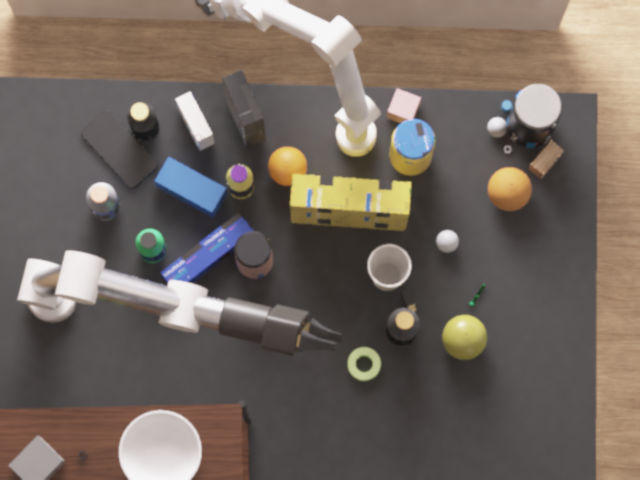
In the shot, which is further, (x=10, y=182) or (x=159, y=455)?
(x=10, y=182)

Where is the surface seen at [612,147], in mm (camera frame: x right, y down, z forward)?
(646, -204, 4422)

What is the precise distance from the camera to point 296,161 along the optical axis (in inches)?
142.35

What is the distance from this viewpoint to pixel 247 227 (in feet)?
11.860

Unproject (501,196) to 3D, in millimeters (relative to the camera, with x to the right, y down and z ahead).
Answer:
(326, -78, 3601)

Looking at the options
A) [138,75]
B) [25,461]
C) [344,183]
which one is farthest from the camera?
[138,75]

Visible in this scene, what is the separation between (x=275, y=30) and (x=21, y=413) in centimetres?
146.3

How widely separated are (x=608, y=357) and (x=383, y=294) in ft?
2.896

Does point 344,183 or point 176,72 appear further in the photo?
point 176,72

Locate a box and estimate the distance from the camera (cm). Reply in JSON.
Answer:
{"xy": [244, 108], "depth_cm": 352.2}

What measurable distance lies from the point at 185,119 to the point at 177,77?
2.721 ft

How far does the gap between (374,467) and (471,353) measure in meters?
0.268

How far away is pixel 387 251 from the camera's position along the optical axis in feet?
11.700

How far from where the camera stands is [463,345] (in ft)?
11.638

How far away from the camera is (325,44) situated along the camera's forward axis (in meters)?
3.179

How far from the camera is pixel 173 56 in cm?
445.8

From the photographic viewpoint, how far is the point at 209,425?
3272 millimetres

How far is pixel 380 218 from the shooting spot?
11.665ft
